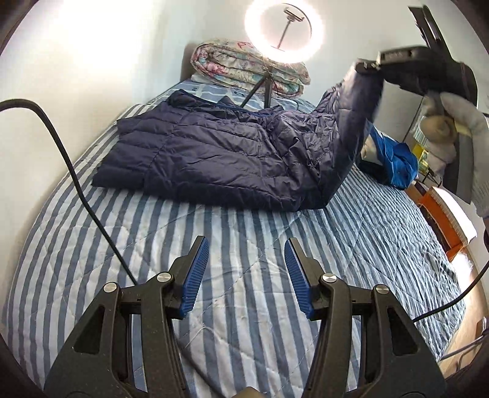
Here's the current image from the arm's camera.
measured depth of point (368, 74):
0.180 meters
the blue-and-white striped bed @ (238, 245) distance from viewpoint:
0.209 meters
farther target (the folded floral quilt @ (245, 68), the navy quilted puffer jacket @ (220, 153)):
the folded floral quilt
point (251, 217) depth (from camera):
0.249 meters
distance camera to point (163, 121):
0.360 meters
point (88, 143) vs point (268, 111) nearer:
point (88, 143)
